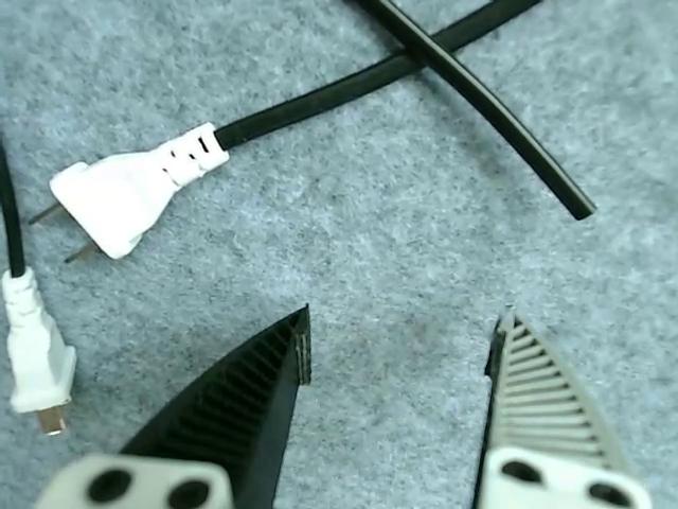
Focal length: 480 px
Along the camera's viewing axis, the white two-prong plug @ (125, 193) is 11 centimeters out.
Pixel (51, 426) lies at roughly 14 centimeters from the camera.
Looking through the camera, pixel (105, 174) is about 11 centimeters away.
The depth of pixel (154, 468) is 7 centimeters.
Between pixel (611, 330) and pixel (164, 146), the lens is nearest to pixel (164, 146).
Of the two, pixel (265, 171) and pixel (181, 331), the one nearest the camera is pixel (265, 171).
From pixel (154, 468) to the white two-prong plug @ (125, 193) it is 6 centimeters.
